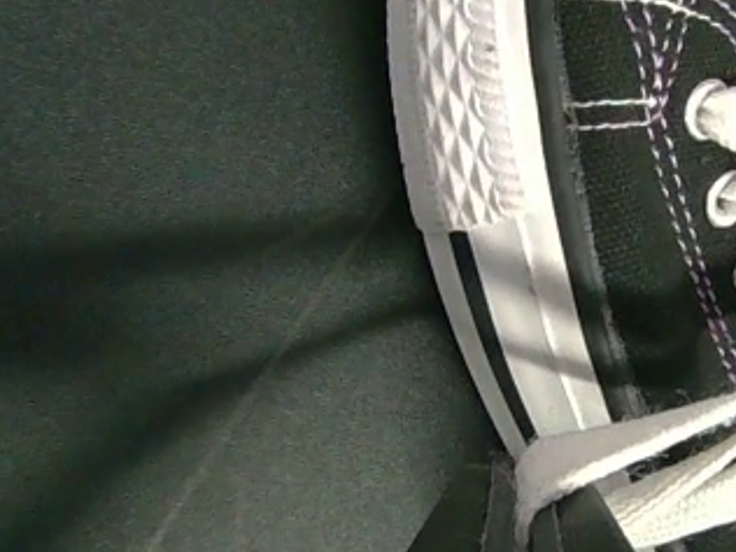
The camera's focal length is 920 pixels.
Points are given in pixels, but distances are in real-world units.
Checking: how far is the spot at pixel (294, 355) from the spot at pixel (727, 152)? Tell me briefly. Around 73 millimetres.
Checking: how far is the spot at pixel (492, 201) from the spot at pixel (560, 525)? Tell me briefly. Around 60 millimetres.
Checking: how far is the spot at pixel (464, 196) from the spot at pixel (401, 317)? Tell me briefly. Around 23 millimetres.
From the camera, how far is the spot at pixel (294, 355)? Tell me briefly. About 129 millimetres from the camera.
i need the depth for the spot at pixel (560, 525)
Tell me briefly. 76 millimetres from the camera.
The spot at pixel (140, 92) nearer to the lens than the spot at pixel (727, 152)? Yes
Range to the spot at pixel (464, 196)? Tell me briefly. Estimated at 129 millimetres.
